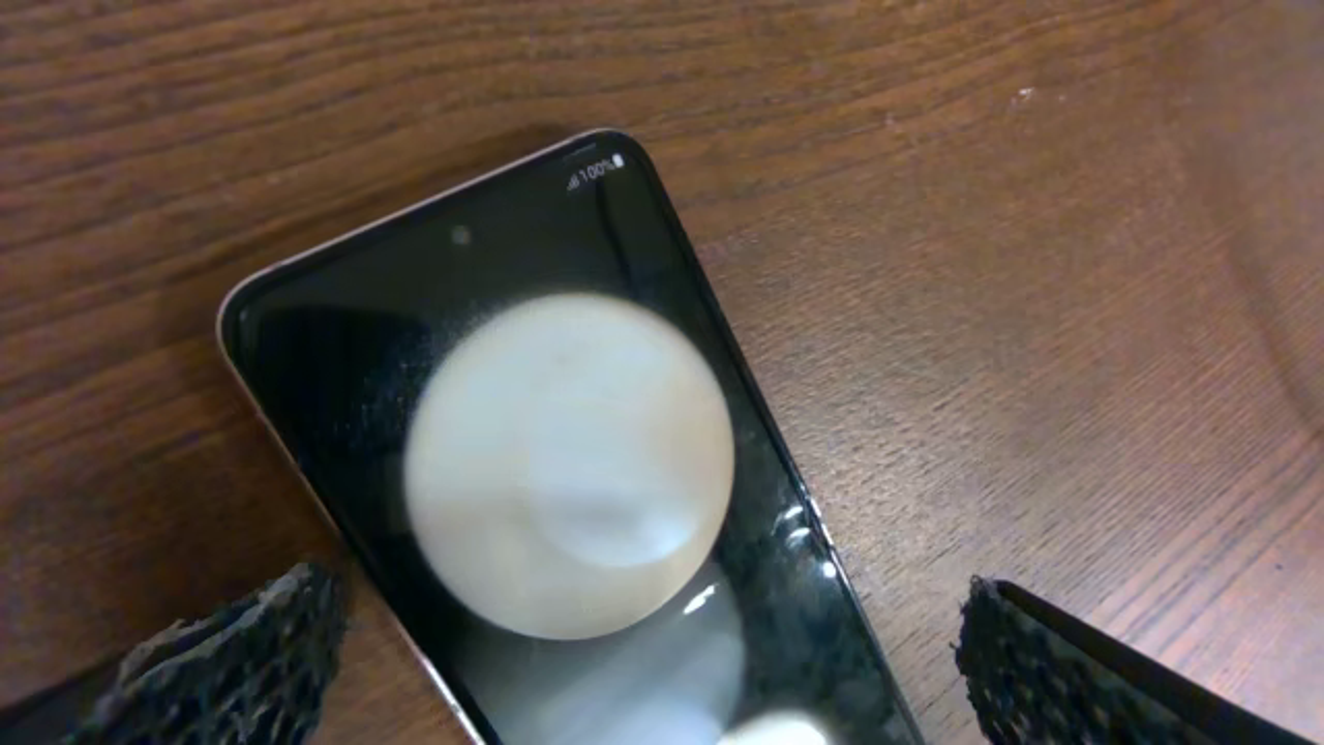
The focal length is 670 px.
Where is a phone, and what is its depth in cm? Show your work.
Location: (751, 665)
Endpoints: (390, 602), (773, 420)
Apparent size = √((773 − 390)² + (602 − 420)²) = 424 px
True size ≈ 7.1 cm
Depth = focal length × true size / apparent size = 670 × 7.1 / 424 = 11.2 cm
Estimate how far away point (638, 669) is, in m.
0.113
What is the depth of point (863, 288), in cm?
15.1
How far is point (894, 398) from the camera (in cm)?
15.3
